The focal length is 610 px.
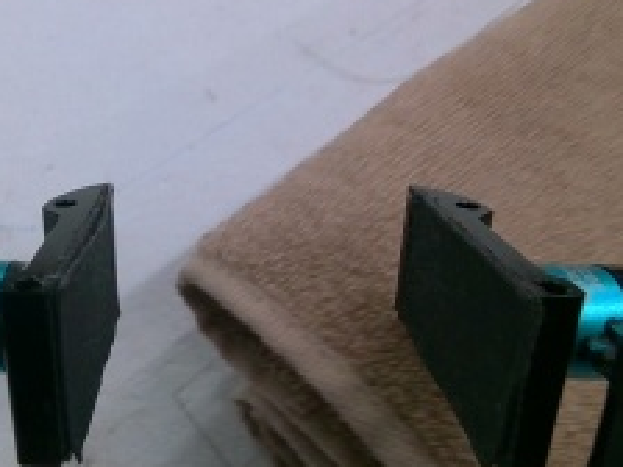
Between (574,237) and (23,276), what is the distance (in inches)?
5.56

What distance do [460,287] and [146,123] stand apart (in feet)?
0.414

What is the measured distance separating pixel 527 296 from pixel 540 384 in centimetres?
1.1

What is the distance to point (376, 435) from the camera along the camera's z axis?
0.343 feet

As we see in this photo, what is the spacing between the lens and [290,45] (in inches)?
8.63

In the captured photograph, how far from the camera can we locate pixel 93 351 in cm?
8.3

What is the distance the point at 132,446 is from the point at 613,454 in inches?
4.01

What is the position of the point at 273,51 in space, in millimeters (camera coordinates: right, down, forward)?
(-14, -66, 216)

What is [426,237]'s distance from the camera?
0.104 metres

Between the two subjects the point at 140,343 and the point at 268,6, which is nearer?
the point at 140,343

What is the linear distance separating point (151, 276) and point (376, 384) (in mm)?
76

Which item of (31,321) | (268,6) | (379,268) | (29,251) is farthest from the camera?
(268,6)

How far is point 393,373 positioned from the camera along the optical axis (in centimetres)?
11.3

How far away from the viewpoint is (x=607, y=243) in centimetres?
17.0

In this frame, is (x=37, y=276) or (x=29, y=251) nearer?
(x=37, y=276)

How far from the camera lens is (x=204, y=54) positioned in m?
0.207

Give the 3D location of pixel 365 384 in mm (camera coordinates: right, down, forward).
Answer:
(9, 26, 110)

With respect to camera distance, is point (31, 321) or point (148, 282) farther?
point (148, 282)

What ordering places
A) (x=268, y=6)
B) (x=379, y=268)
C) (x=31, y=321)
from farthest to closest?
(x=268, y=6) > (x=379, y=268) > (x=31, y=321)

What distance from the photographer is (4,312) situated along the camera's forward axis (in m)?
0.067

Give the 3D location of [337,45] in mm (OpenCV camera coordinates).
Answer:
(9, -69, 225)

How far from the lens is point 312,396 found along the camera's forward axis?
0.369 ft

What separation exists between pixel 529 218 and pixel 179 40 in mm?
127
